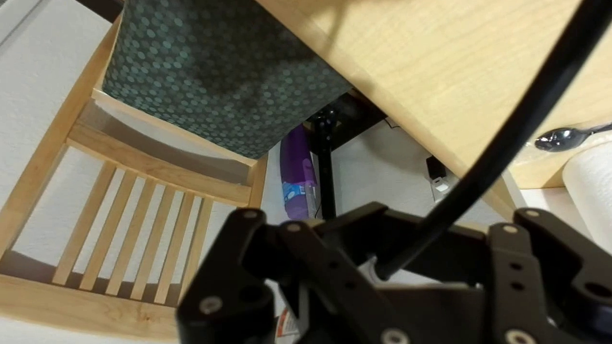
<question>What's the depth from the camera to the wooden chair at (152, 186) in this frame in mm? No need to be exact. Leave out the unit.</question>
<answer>814</answer>
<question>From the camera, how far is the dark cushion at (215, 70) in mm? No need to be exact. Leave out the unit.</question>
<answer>691</answer>
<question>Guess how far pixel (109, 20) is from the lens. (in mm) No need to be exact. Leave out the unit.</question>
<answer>1026</answer>
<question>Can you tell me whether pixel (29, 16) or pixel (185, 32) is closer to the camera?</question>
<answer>pixel (185, 32)</answer>
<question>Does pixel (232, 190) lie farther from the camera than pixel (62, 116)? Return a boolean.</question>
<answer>True</answer>
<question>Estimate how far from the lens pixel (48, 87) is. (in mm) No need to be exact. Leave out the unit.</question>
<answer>794</answer>
